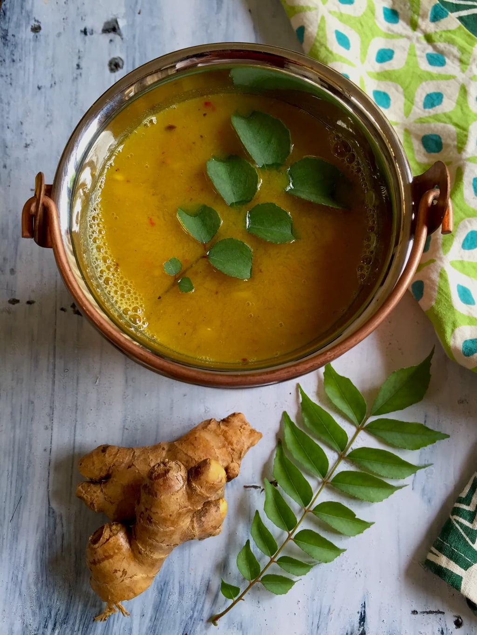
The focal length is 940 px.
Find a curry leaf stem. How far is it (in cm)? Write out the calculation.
Position in the image: (293, 531)
Opposite edges: (217, 624), (365, 418)
Size in pixels = sqrt((365 - 217)^2 + (624 - 418)^2) = 254 px
True size: about 12.7 cm
Distance from the camera = focal length * true size / size in pixels = 940 * 12.7 / 254 = 47.0 cm
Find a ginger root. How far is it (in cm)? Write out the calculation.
Position in the image: (156, 503)
Opposite edges: (90, 583), (238, 413)
Size in pixels = sqrt((238 - 90)^2 + (583 - 413)^2) = 225 px
True size: about 10.7 cm
Distance from the camera = focal length * true size / size in pixels = 940 * 10.7 / 225 = 44.7 cm
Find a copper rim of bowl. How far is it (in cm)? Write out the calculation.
Position in the image: (296, 69)
Opposite edges: (57, 177), (426, 234)
Size in pixels = sqrt((426 - 57)^2 + (234 - 177)^2) = 373 px
True size: about 16.4 cm
Distance from the camera = focal length * true size / size in pixels = 940 * 16.4 / 373 = 41.3 cm
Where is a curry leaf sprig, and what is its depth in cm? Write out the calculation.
Position in the image: (330, 476)
Opposite edges: (216, 624), (432, 351)
Size in pixels = sqrt((432 - 216)^2 + (624 - 351)^2) = 348 px
True size: about 17.3 cm
Distance from the camera = focal length * true size / size in pixels = 940 * 17.3 / 348 = 46.7 cm
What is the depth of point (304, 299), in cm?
42.3
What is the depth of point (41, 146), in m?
0.472
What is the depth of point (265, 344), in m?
0.420
